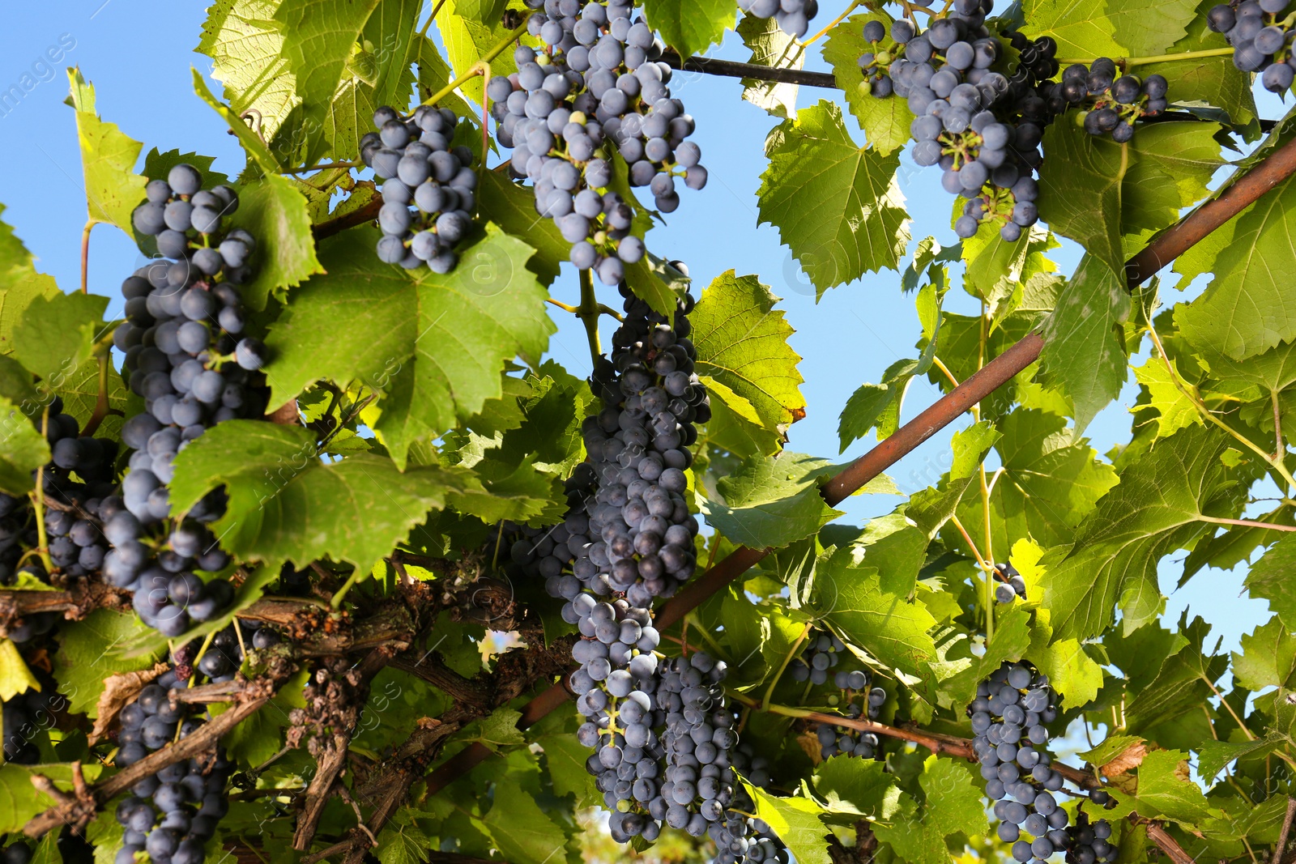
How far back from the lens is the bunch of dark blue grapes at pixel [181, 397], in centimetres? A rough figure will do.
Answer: The bunch of dark blue grapes at pixel [181, 397] lies at roughly 61 centimetres from the camera.
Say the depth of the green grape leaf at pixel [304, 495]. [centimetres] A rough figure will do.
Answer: The camera is separated from the green grape leaf at pixel [304, 495] by 60 centimetres.
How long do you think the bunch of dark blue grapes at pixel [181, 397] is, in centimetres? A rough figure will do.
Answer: Lengthwise, the bunch of dark blue grapes at pixel [181, 397] comes in at around 22 centimetres.
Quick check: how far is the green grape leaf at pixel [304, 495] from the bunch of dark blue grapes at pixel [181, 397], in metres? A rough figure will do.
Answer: Taking depth into account, the green grape leaf at pixel [304, 495] and the bunch of dark blue grapes at pixel [181, 397] are 0.08 metres apart.
